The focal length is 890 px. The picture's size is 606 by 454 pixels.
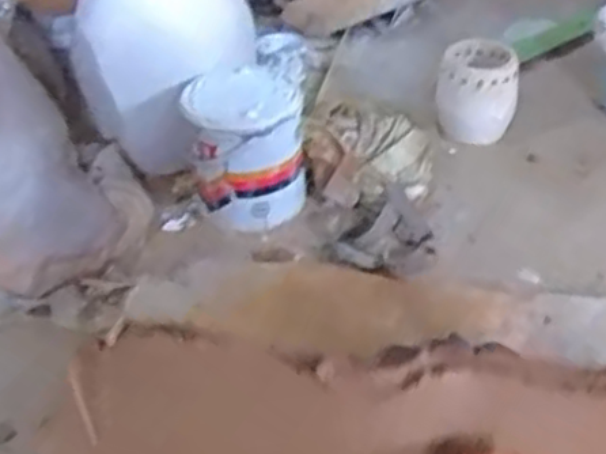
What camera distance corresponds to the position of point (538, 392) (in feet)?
0.800

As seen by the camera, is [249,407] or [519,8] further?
[519,8]

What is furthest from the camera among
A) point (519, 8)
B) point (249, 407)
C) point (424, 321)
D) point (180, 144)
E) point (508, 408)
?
point (519, 8)

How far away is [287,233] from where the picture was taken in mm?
1383

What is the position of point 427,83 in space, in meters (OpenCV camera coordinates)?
(0.293, -0.338, 2.087)

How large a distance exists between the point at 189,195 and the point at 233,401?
3.943 ft

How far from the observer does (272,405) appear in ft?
0.901

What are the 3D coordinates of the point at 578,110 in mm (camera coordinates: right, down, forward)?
(507, -214, 1618)

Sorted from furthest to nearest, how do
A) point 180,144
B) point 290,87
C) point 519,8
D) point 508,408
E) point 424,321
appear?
point 519,8, point 180,144, point 290,87, point 424,321, point 508,408

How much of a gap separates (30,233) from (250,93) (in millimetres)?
409

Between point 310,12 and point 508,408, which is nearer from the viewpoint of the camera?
point 508,408

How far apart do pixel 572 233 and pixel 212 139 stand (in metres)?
0.573

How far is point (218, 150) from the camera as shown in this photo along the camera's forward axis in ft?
4.269

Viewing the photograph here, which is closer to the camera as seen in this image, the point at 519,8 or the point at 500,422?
the point at 500,422

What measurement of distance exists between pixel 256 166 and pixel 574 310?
1.650 ft

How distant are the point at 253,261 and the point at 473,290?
0.328 m

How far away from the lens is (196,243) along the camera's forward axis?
1345 mm

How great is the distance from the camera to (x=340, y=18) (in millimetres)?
1868

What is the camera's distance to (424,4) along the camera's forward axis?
207.6 centimetres

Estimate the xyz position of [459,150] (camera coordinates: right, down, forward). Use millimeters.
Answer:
(275, -135, 1550)

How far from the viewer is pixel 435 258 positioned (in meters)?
1.315

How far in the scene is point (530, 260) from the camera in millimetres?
1310

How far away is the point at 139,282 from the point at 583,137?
0.825m
